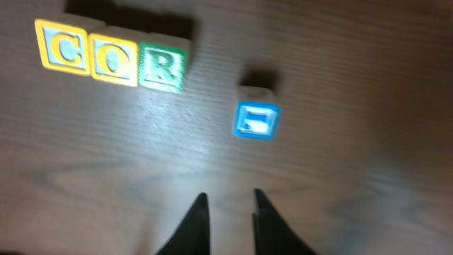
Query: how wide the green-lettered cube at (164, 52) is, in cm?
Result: I'd put it at 3 centimeters.
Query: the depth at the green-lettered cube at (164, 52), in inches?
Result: Close to 6 inches.
